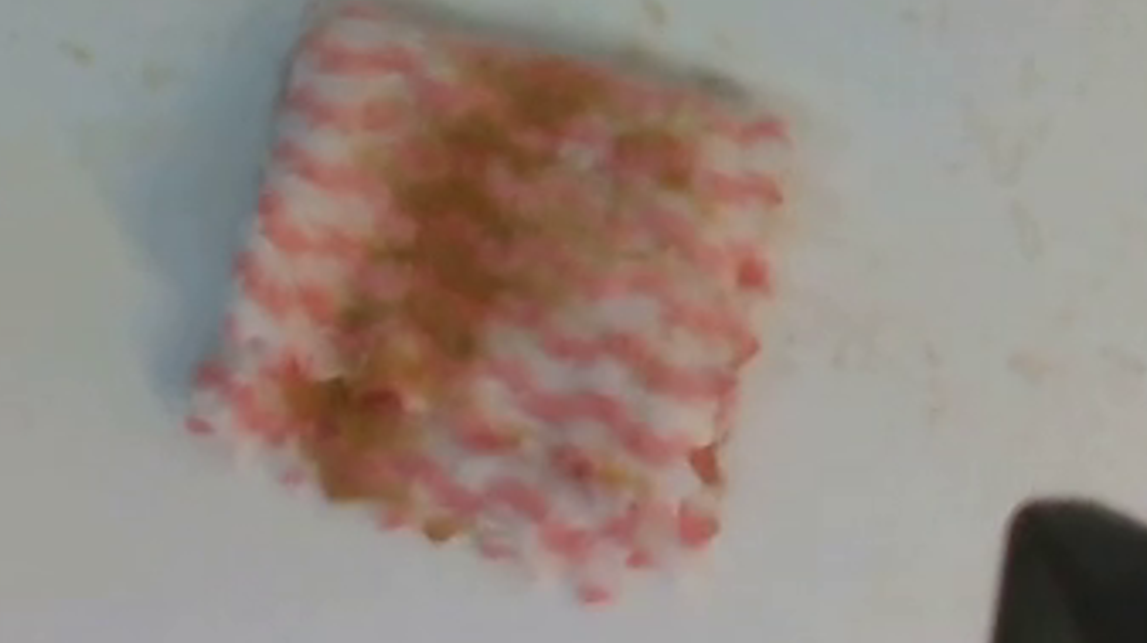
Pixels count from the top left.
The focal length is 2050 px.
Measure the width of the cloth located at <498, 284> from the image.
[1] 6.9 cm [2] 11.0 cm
[2]
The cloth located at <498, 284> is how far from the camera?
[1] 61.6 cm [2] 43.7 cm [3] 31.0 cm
[2]
